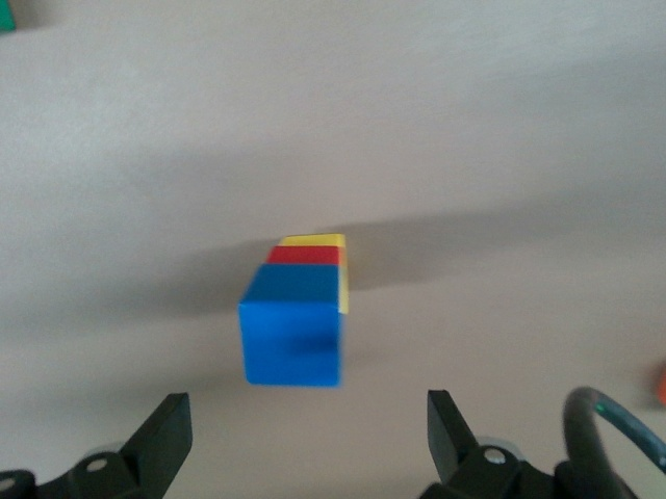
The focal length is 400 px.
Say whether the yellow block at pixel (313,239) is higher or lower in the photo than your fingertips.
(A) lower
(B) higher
(B)
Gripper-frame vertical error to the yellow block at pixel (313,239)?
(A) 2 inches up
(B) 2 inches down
(A)
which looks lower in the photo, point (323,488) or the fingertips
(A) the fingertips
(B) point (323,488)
(B)
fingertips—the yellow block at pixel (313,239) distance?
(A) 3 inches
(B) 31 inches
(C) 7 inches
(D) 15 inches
(C)
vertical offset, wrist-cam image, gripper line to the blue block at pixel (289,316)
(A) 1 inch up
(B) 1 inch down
(A)
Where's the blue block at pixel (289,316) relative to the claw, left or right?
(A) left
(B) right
(A)
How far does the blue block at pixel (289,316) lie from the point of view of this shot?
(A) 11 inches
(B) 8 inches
(B)
